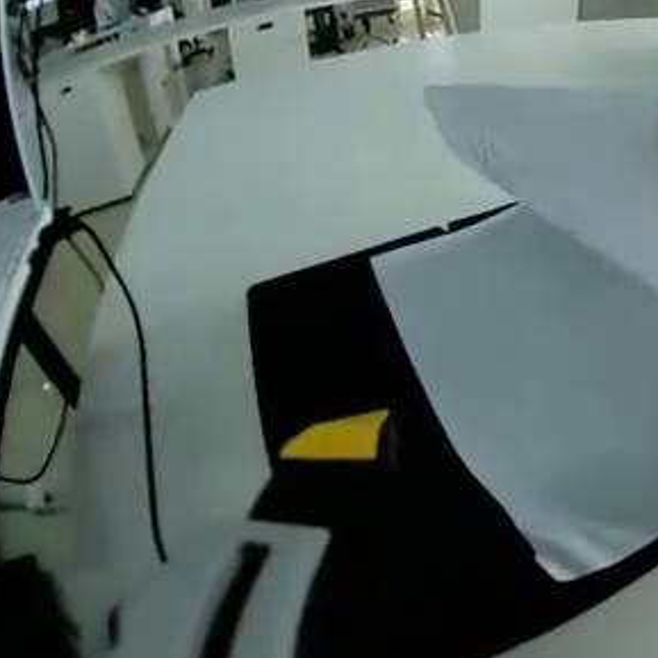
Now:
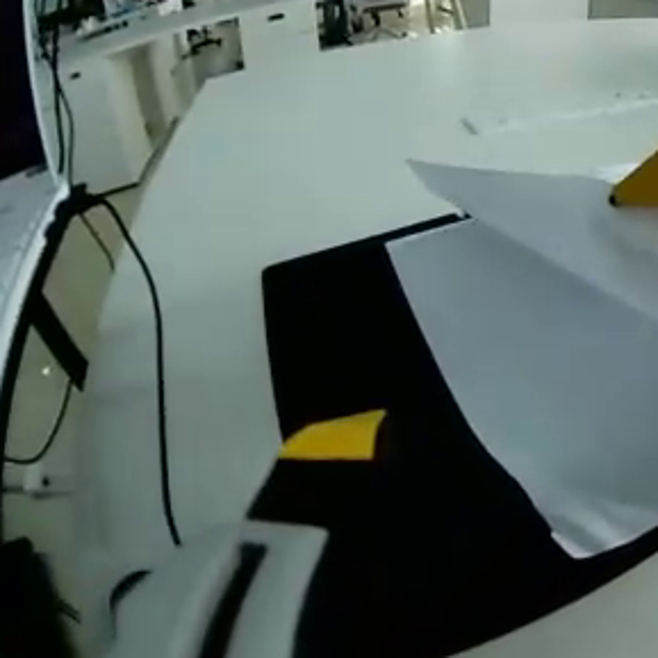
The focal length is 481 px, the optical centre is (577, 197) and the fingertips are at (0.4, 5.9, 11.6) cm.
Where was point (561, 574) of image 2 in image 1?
[545, 598]
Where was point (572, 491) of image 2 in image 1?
[556, 511]
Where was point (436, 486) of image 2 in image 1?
[419, 507]
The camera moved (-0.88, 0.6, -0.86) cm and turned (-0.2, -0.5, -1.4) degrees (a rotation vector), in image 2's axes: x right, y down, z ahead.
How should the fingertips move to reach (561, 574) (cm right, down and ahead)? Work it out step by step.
In image 1: (545, 598)
Lens distortion: too large to triangulate
Depth by eye: about 17.2 cm
Right of the camera: about -0.8 cm
Down from the camera: about 17.5 cm
From the fingertips = (right, down, depth) - fingertips = (-0.8, 17.5, 17.2) - (0.4, 5.9, 11.6) = (-1.2, 11.6, 5.6) cm
If I closed now, would that point be between the fingertips? no
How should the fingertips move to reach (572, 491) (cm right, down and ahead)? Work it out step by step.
In image 1: (556, 511)
Lens distortion: too large to triangulate
Depth by eye: about 21.2 cm
Right of the camera: about -0.3 cm
Down from the camera: about 14.9 cm
From the fingertips = (right, down, depth) - fingertips = (-0.3, 14.9, 21.2) - (0.4, 5.9, 11.6) = (-0.7, 9.0, 9.6) cm
If I closed now, would that point be between the fingertips? no
